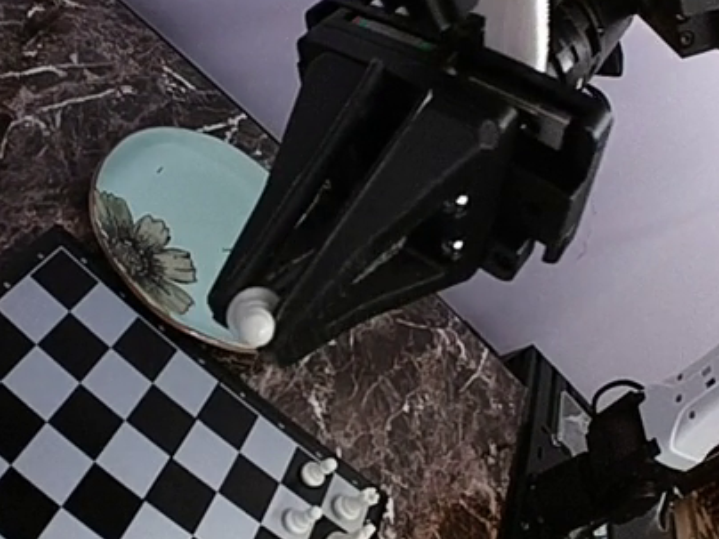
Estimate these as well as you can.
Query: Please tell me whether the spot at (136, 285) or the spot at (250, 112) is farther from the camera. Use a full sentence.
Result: Ranking the spot at (136, 285) and the spot at (250, 112) by depth, the farther comes out as the spot at (250, 112).
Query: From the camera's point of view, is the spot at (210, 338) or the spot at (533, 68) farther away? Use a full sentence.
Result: In this photo, of the spot at (533, 68) and the spot at (210, 338), the more distant one is the spot at (210, 338).
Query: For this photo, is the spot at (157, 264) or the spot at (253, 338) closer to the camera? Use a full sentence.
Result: Measured from the camera, the closer of the spot at (157, 264) and the spot at (253, 338) is the spot at (253, 338).
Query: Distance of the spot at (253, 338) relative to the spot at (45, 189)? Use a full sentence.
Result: The distance separating the spot at (45, 189) and the spot at (253, 338) is roughly 29.7 cm.
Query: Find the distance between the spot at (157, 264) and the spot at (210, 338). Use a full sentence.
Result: The straight-line distance between the spot at (157, 264) and the spot at (210, 338) is 6.8 cm.
